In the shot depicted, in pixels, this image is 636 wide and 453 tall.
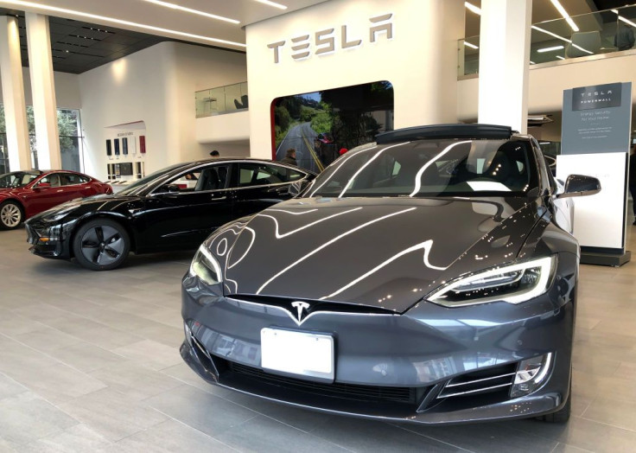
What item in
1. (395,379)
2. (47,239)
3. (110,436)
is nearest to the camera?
(395,379)

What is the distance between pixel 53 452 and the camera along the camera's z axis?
174cm

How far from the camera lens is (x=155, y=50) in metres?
17.3

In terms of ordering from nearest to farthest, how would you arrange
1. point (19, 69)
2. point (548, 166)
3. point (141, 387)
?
point (141, 387)
point (548, 166)
point (19, 69)

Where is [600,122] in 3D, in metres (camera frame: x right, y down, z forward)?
(2.89, -1.07, 4.93)

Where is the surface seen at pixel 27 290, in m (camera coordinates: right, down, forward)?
(-2.63, 0.58, 4.36)

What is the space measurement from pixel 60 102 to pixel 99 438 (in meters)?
23.4

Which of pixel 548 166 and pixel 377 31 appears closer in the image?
pixel 548 166

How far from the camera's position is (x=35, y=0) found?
11.1m

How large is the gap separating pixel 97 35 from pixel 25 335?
15.7 metres

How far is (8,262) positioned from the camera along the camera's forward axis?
5.84 meters

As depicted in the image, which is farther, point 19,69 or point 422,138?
point 19,69

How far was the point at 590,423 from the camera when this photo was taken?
1846 millimetres

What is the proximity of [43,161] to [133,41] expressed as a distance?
19.0 feet

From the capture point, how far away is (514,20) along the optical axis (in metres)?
6.00

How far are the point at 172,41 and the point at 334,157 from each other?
8.99 meters

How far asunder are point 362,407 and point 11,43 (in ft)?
55.2

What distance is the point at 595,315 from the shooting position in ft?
10.6

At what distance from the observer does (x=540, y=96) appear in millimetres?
9625

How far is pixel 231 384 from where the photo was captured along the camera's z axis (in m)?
1.67

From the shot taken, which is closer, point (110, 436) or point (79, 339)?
point (110, 436)

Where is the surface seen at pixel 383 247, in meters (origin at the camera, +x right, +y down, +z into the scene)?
(0.23, 0.07, 1.68)

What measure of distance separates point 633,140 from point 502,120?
14063 mm
